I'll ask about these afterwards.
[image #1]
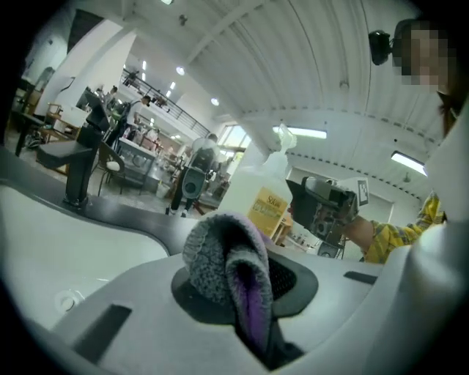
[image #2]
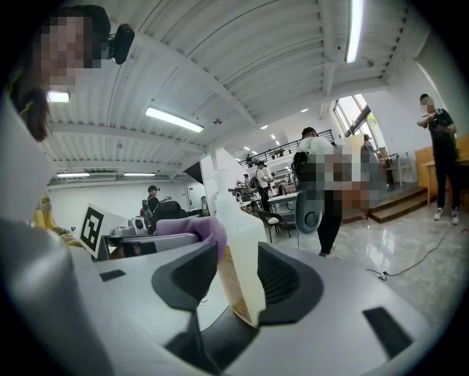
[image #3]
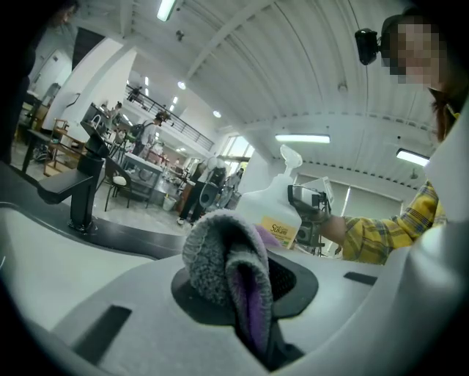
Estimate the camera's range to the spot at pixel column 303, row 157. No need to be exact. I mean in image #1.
Around 3.6 m.

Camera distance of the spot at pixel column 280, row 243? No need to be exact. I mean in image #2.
1.9 m.

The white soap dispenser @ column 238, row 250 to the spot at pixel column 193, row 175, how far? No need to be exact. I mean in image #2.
Somewhere around 5.5 m.

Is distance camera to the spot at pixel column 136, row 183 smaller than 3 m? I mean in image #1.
Yes

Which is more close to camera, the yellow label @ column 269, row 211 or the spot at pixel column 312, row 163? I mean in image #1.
The yellow label @ column 269, row 211 sits closer.

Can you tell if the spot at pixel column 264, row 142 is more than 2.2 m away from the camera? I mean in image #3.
Yes

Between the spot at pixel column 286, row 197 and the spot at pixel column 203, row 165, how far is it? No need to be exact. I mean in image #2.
Straight line: 3.2 m.

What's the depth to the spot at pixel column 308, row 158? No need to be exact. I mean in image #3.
Close to 3.2 m.

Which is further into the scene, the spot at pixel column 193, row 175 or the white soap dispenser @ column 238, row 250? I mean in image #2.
The spot at pixel column 193, row 175 is deeper.

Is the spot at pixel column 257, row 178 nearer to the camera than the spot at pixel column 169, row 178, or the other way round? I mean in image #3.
The spot at pixel column 169, row 178 is closest.

